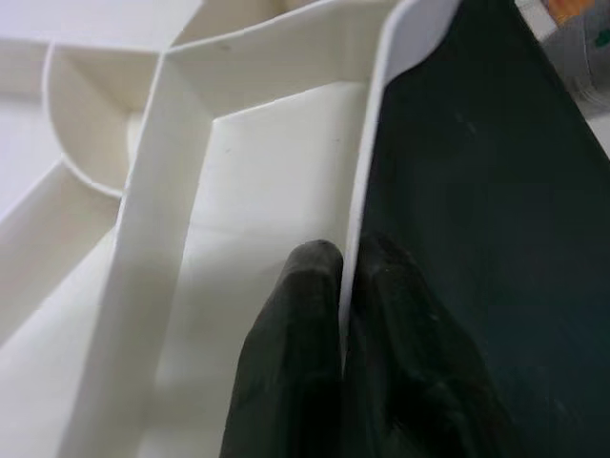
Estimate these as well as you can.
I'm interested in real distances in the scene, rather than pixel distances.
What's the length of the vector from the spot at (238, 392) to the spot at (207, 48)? 0.100 m
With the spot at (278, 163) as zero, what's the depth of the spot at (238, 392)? -0.065 m
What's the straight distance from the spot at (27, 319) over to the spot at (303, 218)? 0.101 m
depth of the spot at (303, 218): 0.117 m
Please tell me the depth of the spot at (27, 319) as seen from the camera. 0.130 m
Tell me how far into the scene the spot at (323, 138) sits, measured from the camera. 0.124 m
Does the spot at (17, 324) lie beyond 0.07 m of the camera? yes
